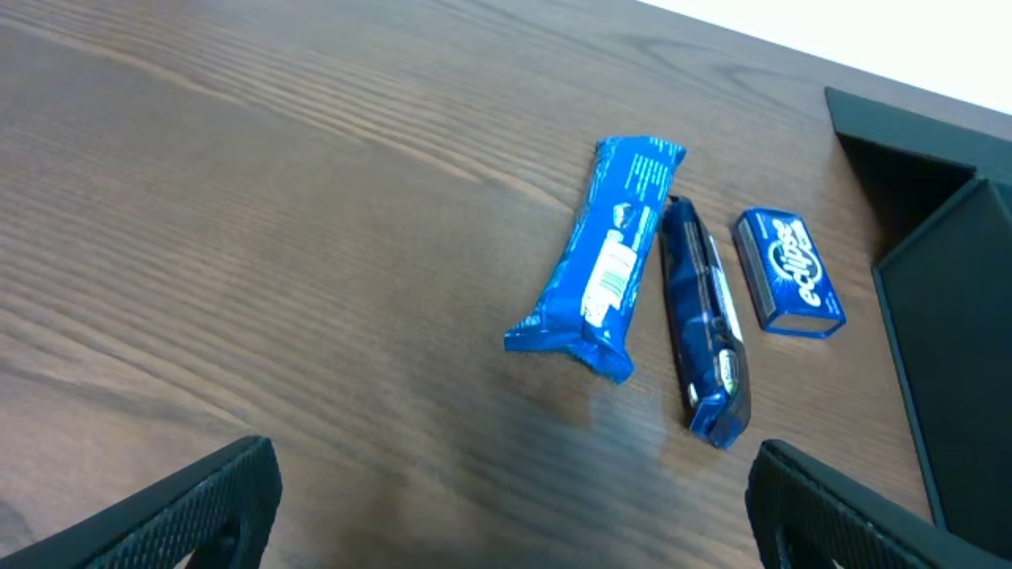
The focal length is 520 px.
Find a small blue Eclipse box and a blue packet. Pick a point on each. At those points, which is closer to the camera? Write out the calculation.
Small blue Eclipse box: at (799, 308), depth ≈ 26.5 cm
Blue packet: at (577, 321), depth ≈ 21.7 cm
Comparison: 21.7 < 26.5
Answer: blue packet
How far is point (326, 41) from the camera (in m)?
0.38
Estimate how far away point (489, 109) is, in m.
0.36
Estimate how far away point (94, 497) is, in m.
0.18
